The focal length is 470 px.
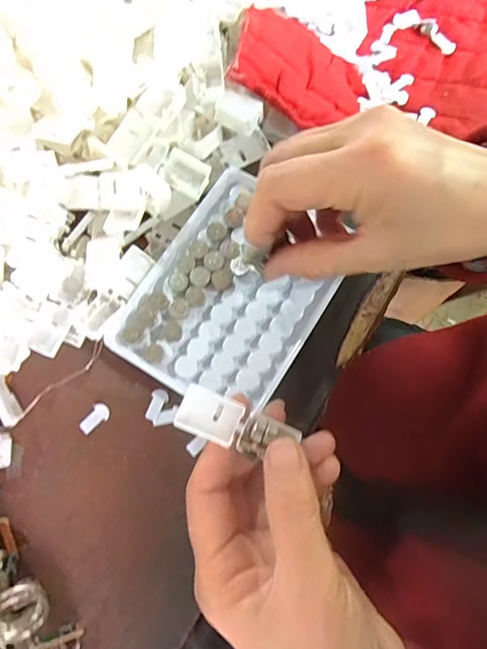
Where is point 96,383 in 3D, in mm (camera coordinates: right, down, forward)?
(-83, 33, 268)

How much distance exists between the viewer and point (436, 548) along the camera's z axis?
1.012 ft

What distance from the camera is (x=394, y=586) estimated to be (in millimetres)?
305

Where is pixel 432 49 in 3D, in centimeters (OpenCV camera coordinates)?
(12.9, -18.8, 32.2)

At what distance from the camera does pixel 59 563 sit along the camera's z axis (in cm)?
24.3

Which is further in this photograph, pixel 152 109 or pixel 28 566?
pixel 152 109

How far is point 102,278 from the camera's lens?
0.865 feet

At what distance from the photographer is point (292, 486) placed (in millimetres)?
192

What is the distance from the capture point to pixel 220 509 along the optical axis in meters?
0.21

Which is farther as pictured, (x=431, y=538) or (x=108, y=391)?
(x=431, y=538)

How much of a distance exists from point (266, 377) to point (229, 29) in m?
0.24

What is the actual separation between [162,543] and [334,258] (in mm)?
172

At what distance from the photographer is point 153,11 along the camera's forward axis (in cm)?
29.4

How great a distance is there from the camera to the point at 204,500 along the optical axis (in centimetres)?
20.6

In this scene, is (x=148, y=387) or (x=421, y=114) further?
(x=421, y=114)

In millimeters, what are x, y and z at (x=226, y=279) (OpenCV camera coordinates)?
(-9, -25, 265)

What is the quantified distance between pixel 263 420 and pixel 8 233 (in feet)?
0.56

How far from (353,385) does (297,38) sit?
0.26m

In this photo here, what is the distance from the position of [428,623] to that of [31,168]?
34.7cm

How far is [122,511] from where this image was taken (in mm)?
251

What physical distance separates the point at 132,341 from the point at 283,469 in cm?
11.0

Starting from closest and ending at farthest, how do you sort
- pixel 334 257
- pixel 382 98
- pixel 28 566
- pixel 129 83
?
pixel 334 257
pixel 28 566
pixel 129 83
pixel 382 98

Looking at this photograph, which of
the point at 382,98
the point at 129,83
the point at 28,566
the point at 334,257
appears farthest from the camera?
the point at 382,98
